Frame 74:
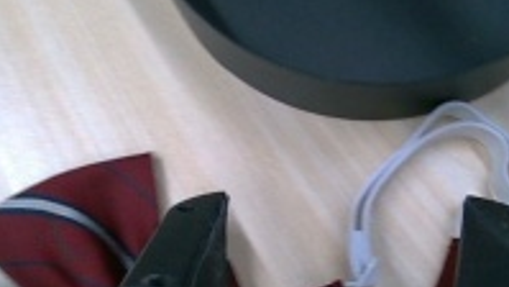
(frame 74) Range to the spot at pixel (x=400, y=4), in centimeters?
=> 19.0 centimetres.
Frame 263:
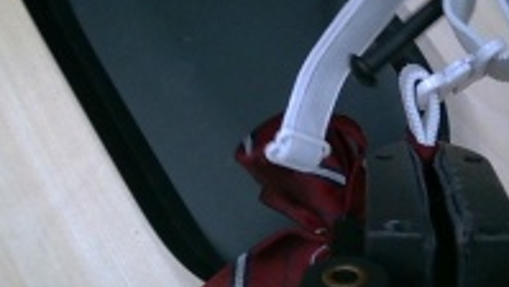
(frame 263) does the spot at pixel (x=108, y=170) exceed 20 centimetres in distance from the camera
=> Yes.
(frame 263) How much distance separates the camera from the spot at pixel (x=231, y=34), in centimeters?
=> 31.6 centimetres.
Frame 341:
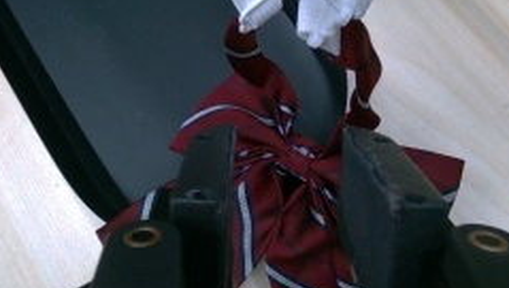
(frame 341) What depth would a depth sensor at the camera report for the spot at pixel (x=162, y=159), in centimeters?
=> 25.2 centimetres.
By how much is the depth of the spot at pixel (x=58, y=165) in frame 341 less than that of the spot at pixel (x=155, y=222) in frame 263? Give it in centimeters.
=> 4.2 centimetres.
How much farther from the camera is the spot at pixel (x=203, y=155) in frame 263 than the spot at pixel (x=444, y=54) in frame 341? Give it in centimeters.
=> 5.8 centimetres.
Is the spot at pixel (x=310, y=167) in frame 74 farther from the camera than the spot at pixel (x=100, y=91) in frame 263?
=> No.
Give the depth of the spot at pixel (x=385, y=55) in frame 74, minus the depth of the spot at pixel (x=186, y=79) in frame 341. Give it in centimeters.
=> -7.3 centimetres.
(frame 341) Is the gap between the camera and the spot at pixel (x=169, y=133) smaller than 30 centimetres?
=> Yes.
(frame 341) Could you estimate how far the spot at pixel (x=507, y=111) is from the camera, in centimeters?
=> 24.0 centimetres.
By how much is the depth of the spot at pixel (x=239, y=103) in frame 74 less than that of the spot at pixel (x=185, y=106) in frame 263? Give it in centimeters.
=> 12.5 centimetres.
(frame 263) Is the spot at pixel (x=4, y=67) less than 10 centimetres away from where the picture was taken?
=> No.
